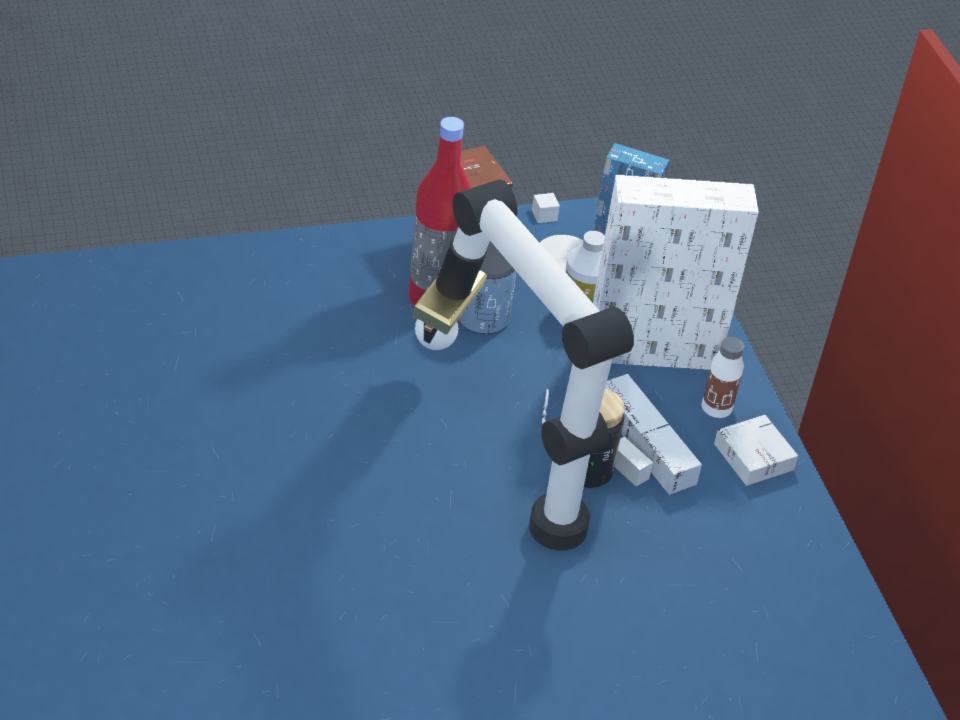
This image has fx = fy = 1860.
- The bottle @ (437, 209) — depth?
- The bottle @ (437, 209) appears at a camera distance of 2.46 m.
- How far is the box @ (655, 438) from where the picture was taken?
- The box @ (655, 438) has a depth from the camera of 2.40 m.
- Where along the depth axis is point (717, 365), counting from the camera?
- The picture puts point (717, 365) at a depth of 2.44 m.
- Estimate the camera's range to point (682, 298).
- Relative to the camera, point (682, 298) sits at a depth of 2.46 m.
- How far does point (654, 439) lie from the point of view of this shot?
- Point (654, 439) lies at roughly 2.40 m from the camera.
